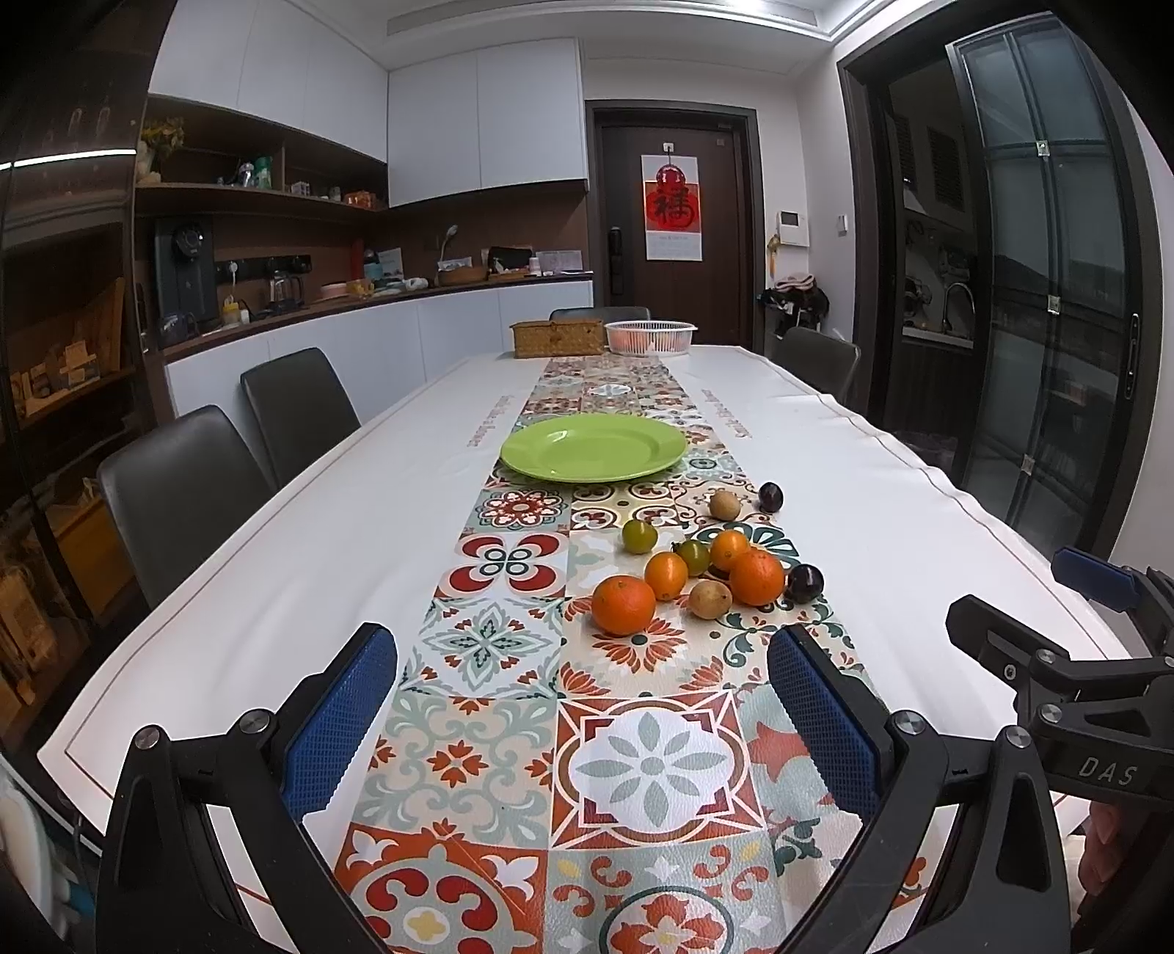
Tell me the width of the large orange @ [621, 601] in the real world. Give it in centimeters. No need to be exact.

4 cm

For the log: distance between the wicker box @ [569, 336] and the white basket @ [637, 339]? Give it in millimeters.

196 mm

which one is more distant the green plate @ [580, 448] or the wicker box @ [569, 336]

The wicker box

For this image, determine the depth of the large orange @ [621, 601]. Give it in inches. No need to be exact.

11 in

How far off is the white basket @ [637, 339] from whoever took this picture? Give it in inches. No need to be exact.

46 in

